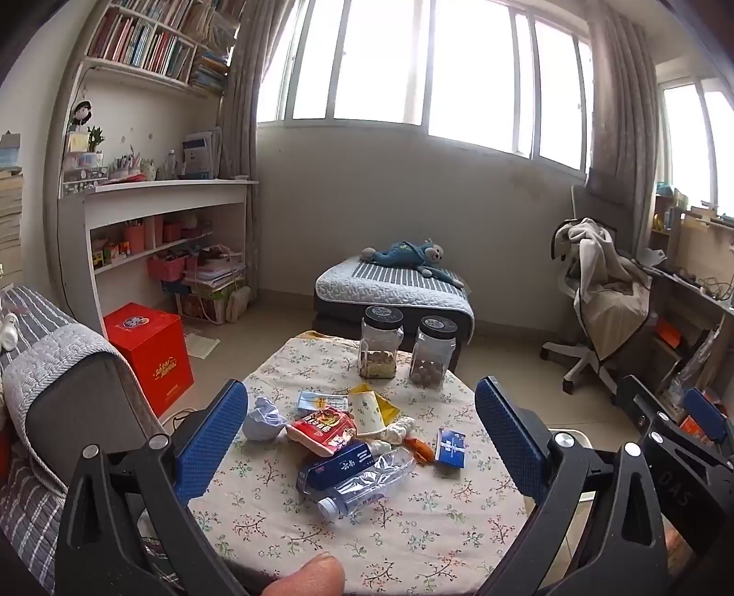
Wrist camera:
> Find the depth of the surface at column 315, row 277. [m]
1.599 m
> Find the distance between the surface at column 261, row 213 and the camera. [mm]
1504 mm
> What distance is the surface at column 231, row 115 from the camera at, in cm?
114.3 cm
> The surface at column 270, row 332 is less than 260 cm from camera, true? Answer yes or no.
yes
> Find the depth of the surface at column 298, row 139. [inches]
52.5 in
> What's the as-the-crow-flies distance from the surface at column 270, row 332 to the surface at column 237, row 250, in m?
0.518 m
